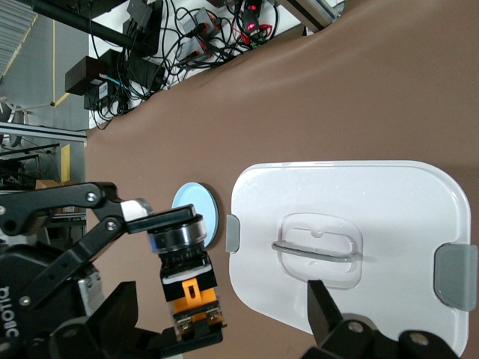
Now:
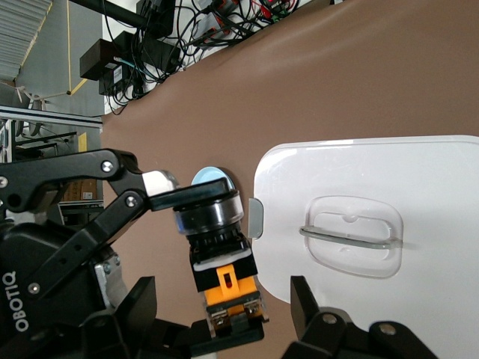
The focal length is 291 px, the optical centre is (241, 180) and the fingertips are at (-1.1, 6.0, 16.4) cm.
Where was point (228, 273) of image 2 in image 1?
[192, 286]
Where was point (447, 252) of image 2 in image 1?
[399, 265]
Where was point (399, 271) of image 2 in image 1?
[360, 282]
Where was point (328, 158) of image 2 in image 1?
[298, 178]
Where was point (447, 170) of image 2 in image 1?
[399, 192]
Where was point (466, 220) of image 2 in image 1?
[415, 236]
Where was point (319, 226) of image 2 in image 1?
[290, 241]
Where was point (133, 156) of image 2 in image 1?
[114, 186]
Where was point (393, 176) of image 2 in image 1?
[354, 195]
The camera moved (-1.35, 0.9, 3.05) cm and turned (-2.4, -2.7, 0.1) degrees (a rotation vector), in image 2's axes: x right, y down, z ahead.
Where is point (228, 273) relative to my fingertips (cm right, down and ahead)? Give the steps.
Match in image 1: (192, 286)
Lens distortion: small
Corrected for the turn = (192, 286) rotated by (2.4, 2.7, -0.1) degrees = (207, 272)
Parallax in x = 207 - 228 = -21 px
Pixels from centre = 207 - 241 = -34 px
Depth = (focal length × move right - pixels from centre × move ahead) / parallax = (291 × (-1.35) - (-34) × 3.05) / (-21) = (-392.85 - (-103.7)) / (-21) = -289.15 / (-21) = 13.8 cm
Right of the camera = (x - centre x) × depth / focal length = (228 - 241) × 13.8 / 291 = -0.6 cm
Down from the camera = (y - centre y) × depth / focal length = (273 - 180) × 13.8 / 291 = 4.4 cm
From the fingertips = (right, down, depth) - fingertips = (-0.6, 4.4, 13.8) - (-1.1, 6.0, 16.4) = (0.5, -1.6, -2.6) cm
Would the fingertips close on that exact spot? no
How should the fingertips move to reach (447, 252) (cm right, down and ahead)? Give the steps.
Match in image 1: (399, 265)
Lens distortion: small
Corrected for the turn = (399, 265) rotated by (2.4, 2.7, -0.1) degrees = (415, 254)
Parallax in x = 415 - 447 = -32 px
Pixels from centre = 415 - 241 = 174 px
Depth = (focal length × move right - pixels from centre × move ahead) / parallax = (291 × (-1.35) - 174 × 3.05) / (-32) = (-392.85 - 530.7) / (-32) = -923.55 / (-32) = 28.9 cm
Right of the camera ≈ 20.7 cm
Down from the camera ≈ 7.2 cm
From the fingertips = (right, down, depth) - fingertips = (20.7, 7.2, 28.9) - (-1.1, 6.0, 16.4) = (21.8, 1.2, 12.5) cm
Would the fingertips close on that exact spot? no
